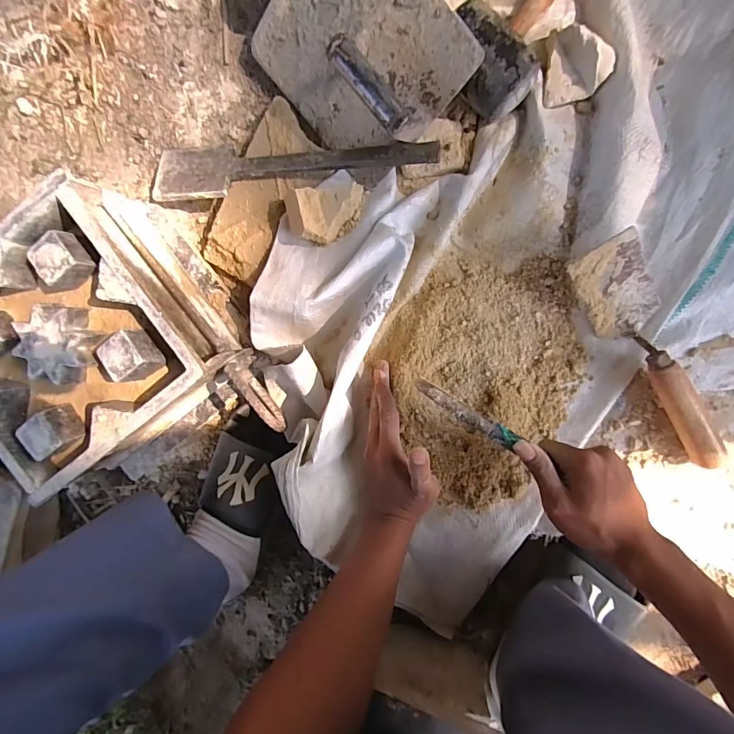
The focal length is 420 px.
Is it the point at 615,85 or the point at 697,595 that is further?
the point at 615,85

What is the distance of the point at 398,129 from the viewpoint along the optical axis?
1.249ft

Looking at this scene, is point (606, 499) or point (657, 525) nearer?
point (606, 499)

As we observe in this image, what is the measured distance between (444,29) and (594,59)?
0.513ft

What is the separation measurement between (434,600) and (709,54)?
0.65 metres

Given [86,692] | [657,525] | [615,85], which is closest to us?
[86,692]

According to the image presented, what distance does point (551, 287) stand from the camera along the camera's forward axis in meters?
0.48

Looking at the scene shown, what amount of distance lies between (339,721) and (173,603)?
0.18m

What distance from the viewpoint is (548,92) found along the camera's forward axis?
43.7 centimetres

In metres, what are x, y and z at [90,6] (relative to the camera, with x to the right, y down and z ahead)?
(-0.313, -0.408, 0.477)

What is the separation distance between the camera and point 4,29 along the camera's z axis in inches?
20.17

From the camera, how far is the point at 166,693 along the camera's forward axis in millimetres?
558

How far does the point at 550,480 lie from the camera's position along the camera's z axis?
37.8 centimetres

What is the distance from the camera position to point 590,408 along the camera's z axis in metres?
0.48

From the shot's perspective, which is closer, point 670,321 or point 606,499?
point 606,499

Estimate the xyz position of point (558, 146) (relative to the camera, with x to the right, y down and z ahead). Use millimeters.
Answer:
(203, -234, 445)

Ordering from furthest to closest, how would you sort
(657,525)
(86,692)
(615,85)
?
(657,525) → (615,85) → (86,692)

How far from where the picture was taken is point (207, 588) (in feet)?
1.40

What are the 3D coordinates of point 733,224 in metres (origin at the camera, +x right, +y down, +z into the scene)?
(0.372, -0.145, 0.428)

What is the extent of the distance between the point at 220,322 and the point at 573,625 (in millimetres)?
463

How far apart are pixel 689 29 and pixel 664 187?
15.5 centimetres

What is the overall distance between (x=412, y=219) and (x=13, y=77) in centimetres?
52.4

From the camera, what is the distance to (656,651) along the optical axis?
20.10 inches
